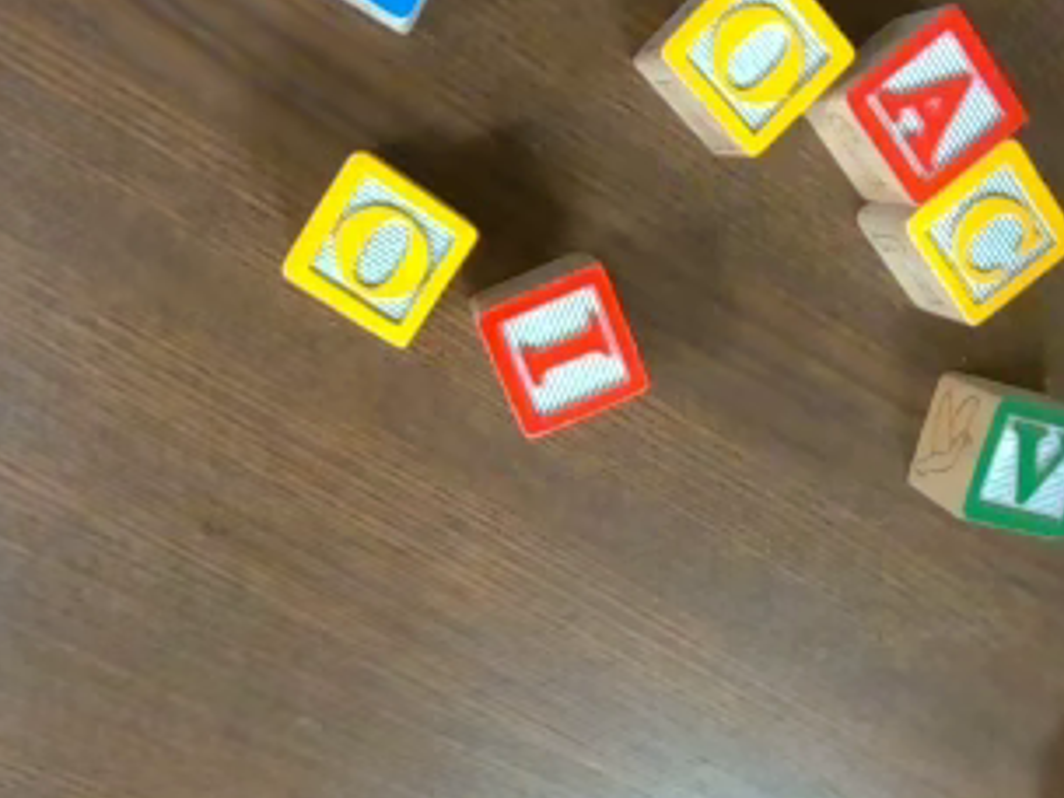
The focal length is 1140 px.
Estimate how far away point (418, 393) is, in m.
0.275
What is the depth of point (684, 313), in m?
0.276
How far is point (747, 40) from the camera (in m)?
0.231
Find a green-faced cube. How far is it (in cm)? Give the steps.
Pixel: (1009, 456)
Endpoints: (987, 522), (1030, 393)
Size in pixels = sqrt((1030 - 987)**2 + (522 - 393)**2) = 136 px
Actual size ~ 3.1 cm
Depth = focal length * actual size / size in pixels = 1140 * 3.1 / 136 = 26.0 cm
